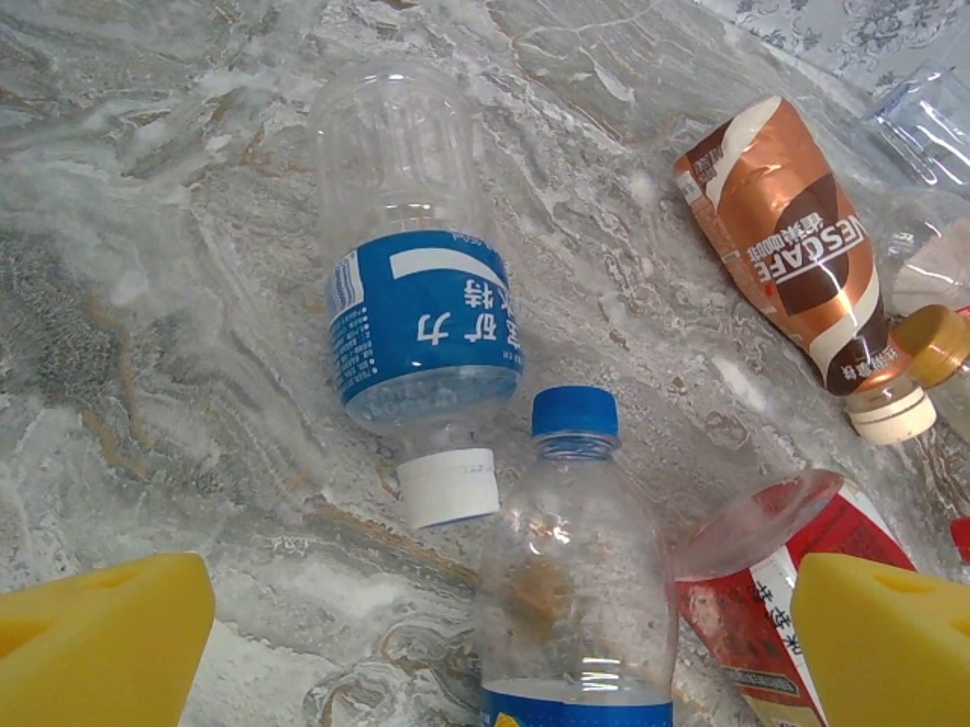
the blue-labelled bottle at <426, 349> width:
59 millimeters
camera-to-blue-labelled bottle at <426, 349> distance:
176 millimeters
